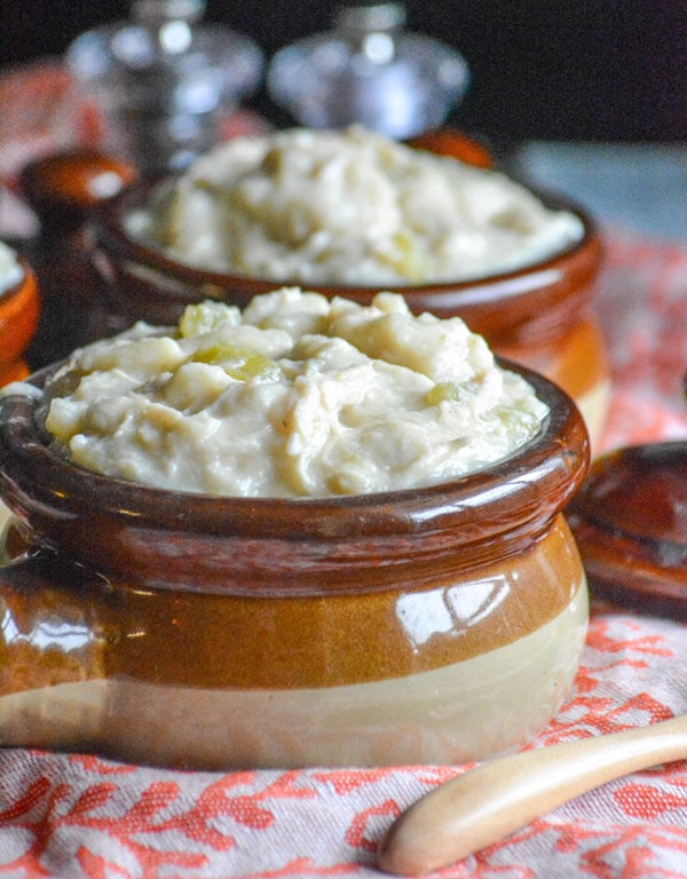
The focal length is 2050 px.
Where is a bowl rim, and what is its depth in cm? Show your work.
Location: (249, 283)
Opposite edges: (94, 238), (599, 255)
Size in the image = √((599 - 94)² + (255 - 238)²) = 505 px
Real size ≈ 12.6 cm
Depth = focal length · real size / size in the image = 2050 · 12.6 / 505 = 51.1 cm
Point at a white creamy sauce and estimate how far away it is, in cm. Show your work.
Location: (291, 401)
Opposite edges: (44, 404), (535, 397)
Size in the image = √((535 - 44)² + (404 - 397)²) = 491 px
Real size ≈ 9.3 cm
Depth = focal length · real size / size in the image = 2050 · 9.3 / 491 = 38.8 cm
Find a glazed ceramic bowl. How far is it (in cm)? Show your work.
Location: (488, 306)
Opposite edges: (94, 255), (598, 329)
Size in the image = √((598 - 94)² + (329 - 255)²) = 509 px
Real size ≈ 12.8 cm
Depth = focal length · real size / size in the image = 2050 · 12.8 / 509 = 51.6 cm
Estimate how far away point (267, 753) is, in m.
0.381
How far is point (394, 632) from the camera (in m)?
0.378
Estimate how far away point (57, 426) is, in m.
0.388
